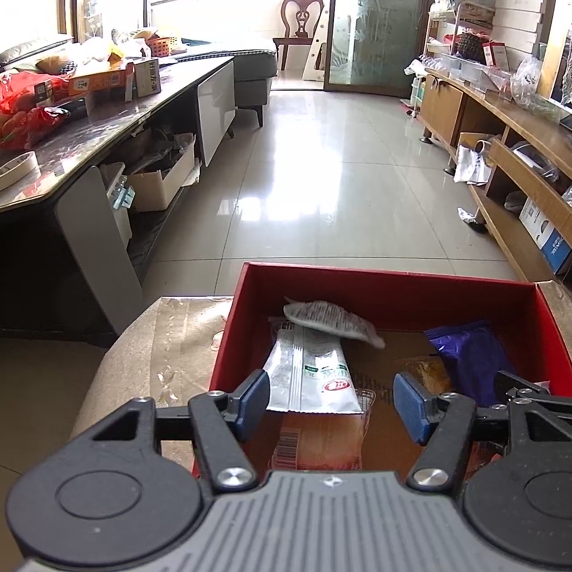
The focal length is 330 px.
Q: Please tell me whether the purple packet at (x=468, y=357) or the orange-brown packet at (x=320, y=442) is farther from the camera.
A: the purple packet
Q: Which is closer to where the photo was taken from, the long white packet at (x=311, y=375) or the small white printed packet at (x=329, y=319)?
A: the long white packet
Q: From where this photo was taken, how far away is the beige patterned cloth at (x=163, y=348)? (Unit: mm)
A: 288 millimeters
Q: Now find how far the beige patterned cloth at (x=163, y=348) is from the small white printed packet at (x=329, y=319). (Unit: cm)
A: 16 centimeters
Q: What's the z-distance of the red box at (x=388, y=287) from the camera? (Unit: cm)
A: 29 centimeters
